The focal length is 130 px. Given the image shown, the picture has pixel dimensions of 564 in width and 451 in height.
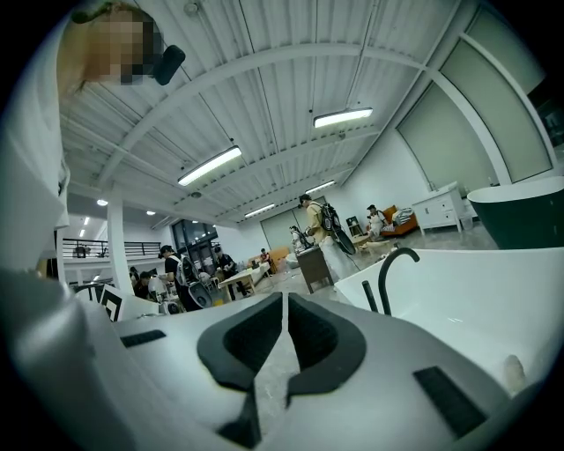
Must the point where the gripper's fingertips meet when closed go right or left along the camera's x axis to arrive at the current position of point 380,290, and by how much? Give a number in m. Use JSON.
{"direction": "right", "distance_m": 0.318}

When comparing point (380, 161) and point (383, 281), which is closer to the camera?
point (383, 281)

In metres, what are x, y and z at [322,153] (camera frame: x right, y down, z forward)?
(1.054, -1.979, 3.303)

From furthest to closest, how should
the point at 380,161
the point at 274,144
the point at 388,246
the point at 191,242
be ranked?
the point at 191,242 > the point at 380,161 > the point at 274,144 > the point at 388,246

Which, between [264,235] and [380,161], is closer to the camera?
[380,161]

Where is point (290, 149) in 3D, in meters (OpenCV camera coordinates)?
(0.131, -1.657, 2.638)

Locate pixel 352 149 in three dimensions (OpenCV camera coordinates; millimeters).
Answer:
(2065, -2349, 3488)

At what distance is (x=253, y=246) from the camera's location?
16.576ft

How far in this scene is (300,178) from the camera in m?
4.327

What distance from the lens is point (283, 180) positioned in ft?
13.239

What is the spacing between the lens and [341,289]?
0.868 m

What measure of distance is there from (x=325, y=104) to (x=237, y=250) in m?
5.191

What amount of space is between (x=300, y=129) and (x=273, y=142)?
22.14 inches

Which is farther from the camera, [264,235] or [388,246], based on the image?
[264,235]

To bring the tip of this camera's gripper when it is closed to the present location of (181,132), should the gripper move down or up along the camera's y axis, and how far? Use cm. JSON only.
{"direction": "up", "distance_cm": 134.3}

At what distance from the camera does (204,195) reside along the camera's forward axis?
273.1 cm

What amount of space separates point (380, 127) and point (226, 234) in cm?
615.5

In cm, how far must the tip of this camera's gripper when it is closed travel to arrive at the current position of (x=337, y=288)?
102.5

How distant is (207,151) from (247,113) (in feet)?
3.015

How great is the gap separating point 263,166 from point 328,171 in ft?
9.009

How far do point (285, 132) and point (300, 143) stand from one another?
0.560m

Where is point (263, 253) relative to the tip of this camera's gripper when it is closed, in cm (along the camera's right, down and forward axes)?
(-76.7, 97.8, 488.2)

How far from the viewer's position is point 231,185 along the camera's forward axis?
10.441 ft

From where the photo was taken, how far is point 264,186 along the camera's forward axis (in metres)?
3.959

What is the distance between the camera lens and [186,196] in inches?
109.30

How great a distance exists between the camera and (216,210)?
417.2 centimetres

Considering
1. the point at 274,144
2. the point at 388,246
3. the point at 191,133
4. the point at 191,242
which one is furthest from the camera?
the point at 191,242
